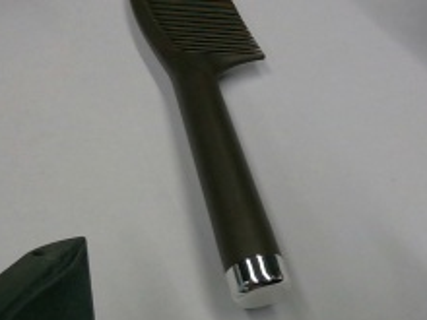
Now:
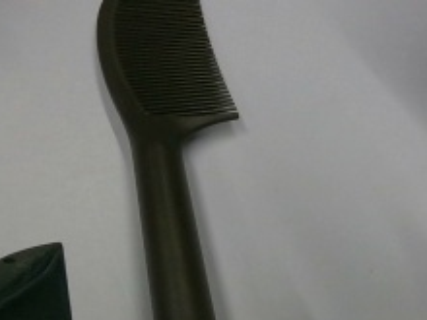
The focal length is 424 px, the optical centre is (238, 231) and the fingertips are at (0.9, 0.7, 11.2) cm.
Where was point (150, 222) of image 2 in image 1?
[197, 134]
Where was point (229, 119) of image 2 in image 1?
[256, 59]
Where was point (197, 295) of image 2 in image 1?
[245, 187]
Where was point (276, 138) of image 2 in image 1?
[298, 77]
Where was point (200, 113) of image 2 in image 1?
[230, 51]
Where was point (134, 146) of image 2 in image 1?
[175, 78]
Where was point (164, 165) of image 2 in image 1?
[206, 90]
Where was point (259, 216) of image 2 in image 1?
[289, 138]
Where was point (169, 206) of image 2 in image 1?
[214, 121]
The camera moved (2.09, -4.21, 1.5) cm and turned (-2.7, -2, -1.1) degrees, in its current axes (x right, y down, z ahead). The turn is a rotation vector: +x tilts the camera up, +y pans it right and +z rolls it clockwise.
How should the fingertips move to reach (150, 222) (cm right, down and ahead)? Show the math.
Match in image 1: (197, 134)
Lens distortion: small
Without the rotation = (197, 134) rotated by (2.7, 2, 1.1) degrees = (214, 112)
Shift in y = 112 - 222 = -110 px
Pixels from centre = 112 - 231 = -119 px
Depth = (focal length × move down - pixels from centre × move ahead) / shift = (424 × (-4.21) - (-119) × 1.5) / (-110) = (-1785.04 - (-178.5)) / (-110) = -1606.54 / (-110) = 14.6 cm
Right of the camera = (x - centre x) × depth / focal length = (150 - 238) × 14.6 / 424 = -3.0 cm
Down from the camera = (y - centre y) × depth / focal length = (222 - 231) × 14.6 / 424 = -0.3 cm
Offset = (right, down, depth) - fingertips = (-3.0, -0.3, 14.6) - (0.9, 0.7, 11.2) = (-3.9, -1.0, 3.4) cm
Would closing now pinch that exact spot? no
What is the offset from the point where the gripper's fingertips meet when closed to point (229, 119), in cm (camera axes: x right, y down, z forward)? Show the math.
Match in image 1: (256, 59)
Lens distortion: small
Without the rotation = (256, 59) rotated by (2.7, 2, 1.1) degrees = (275, 35)
Shift in y = 35 - 119 = -84 px
Pixels from centre = 35 - 231 = -196 px
Depth = (focal length × move down - pixels from centre × move ahead) / shift = (424 × (-4.21) - (-196) × 1.5) / (-84) = (-1785.04 - (-294)) / (-84) = -1491.04 / (-84) = 17.8 cm
Right of the camera = (x - centre x) × depth / focal length = (229 - 238) × 17.8 / 424 = -0.4 cm
Down from the camera = (y - centre y) × depth / focal length = (119 - 231) × 17.8 / 424 = -4.7 cm
Offset = (right, down, depth) - fingertips = (-0.4, -4.7, 17.8) - (0.9, 0.7, 11.2) = (-1.3, -5.4, 6.6) cm
Would closing now pinch that exact spot? no
